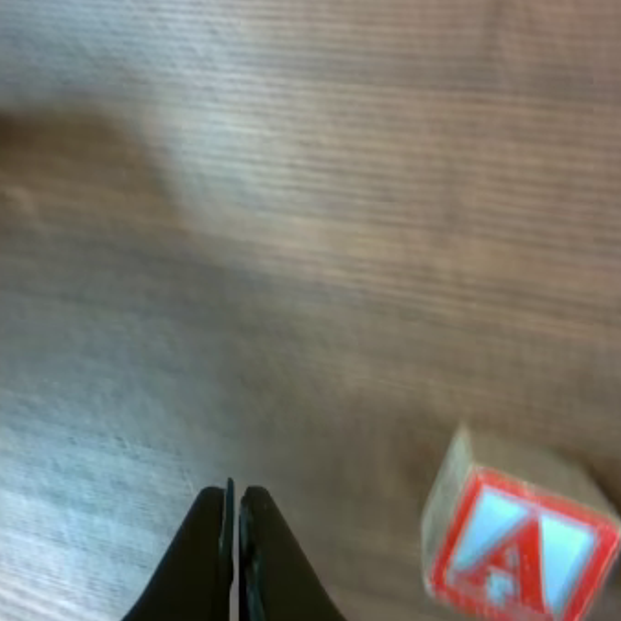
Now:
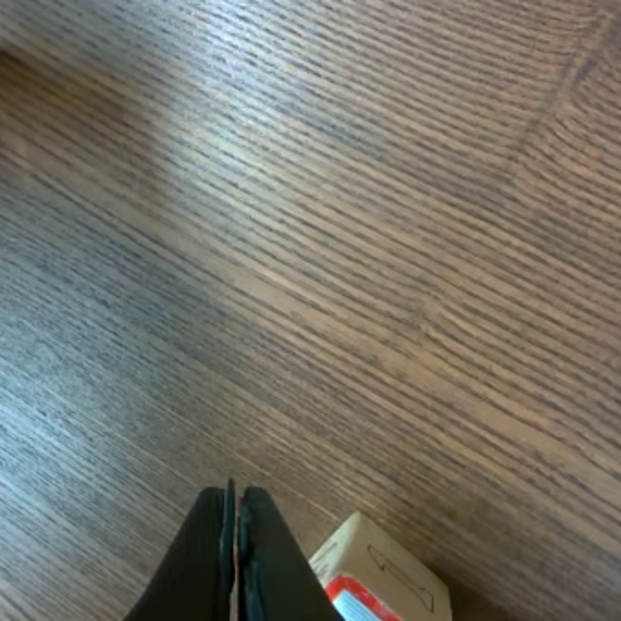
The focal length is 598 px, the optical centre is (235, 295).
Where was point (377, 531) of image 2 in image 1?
[491, 435]
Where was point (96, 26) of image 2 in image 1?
[57, 55]
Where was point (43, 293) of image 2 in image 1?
[85, 322]
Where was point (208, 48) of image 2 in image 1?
[168, 33]
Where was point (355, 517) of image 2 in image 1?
[464, 426]
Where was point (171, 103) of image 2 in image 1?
[151, 97]
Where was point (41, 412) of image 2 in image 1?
[120, 439]
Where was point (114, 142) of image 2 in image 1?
[108, 154]
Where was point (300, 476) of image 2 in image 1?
[395, 408]
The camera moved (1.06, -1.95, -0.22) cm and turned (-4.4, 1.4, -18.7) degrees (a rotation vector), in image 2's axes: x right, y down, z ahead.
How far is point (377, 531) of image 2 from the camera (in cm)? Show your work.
Match in image 1: (491, 435)
Lens distortion: small
Corrected for the turn = (491, 435) rotated by (4.4, -1.4, 18.7) degrees = (420, 457)
Shift in y = 457 - 531 = -74 px
Pixels from centre = 457 - 295 = 162 px
Depth = (focal length · move down - pixels from centre · move ahead) / shift = (598 · (-1.95) - 162 · (-0.22)) / (-74) = (-1166.1 - (-35.64)) / (-74) = -1130.46 / (-74) = 15.3 cm
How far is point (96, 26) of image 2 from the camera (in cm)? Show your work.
Match in image 1: (57, 55)
Lens distortion: small
Corrected for the turn = (57, 55) rotated by (4.4, -1.4, 18.7) degrees = (132, -51)
Shift in y = -51 - 26 = -77 px
Pixels from centre = -51 - 295 = -346 px
Depth = (focal length · move down - pixels from centre · move ahead) / shift = (598 · (-1.95) - (-346) · (-0.22)) / (-77) = (-1166.1 - 76.12) / (-77) = -1242.22 / (-77) = 16.1 cm
